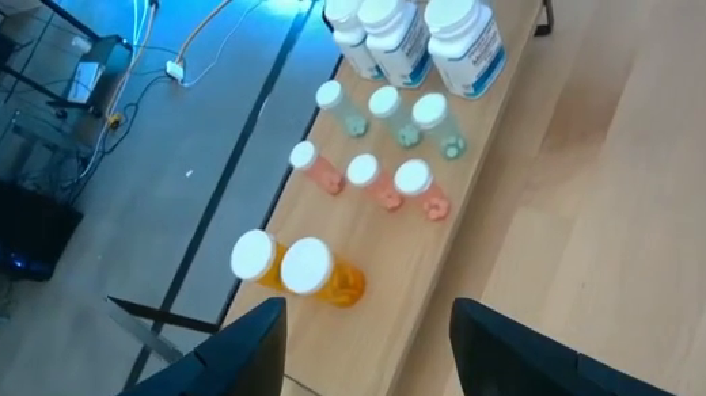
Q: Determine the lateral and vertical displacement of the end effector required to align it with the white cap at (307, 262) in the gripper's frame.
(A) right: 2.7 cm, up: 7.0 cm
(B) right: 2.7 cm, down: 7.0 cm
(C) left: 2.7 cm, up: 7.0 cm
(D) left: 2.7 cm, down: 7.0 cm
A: (D) left: 2.7 cm, down: 7.0 cm
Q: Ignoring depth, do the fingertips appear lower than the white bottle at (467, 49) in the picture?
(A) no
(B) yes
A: (B) yes
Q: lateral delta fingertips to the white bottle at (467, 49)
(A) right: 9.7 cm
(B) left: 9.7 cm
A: (A) right: 9.7 cm
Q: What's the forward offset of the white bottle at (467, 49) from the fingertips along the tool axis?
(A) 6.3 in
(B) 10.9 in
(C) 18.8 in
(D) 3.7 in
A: (B) 10.9 in
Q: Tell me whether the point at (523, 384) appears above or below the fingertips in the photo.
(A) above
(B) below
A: (B) below
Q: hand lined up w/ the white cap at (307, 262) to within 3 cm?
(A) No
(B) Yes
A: (A) No
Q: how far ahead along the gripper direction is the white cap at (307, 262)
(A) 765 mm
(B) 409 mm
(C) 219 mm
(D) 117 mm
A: (C) 219 mm
